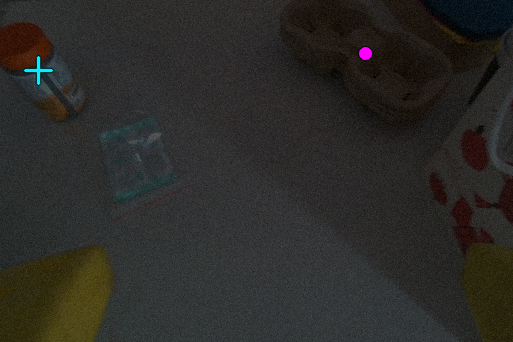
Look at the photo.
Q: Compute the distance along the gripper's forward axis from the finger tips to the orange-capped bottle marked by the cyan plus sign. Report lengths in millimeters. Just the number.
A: 277
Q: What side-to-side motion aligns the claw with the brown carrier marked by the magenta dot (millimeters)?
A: right: 94
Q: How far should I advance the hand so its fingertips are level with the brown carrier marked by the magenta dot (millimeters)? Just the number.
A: 339
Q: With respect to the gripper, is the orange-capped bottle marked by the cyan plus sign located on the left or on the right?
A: left
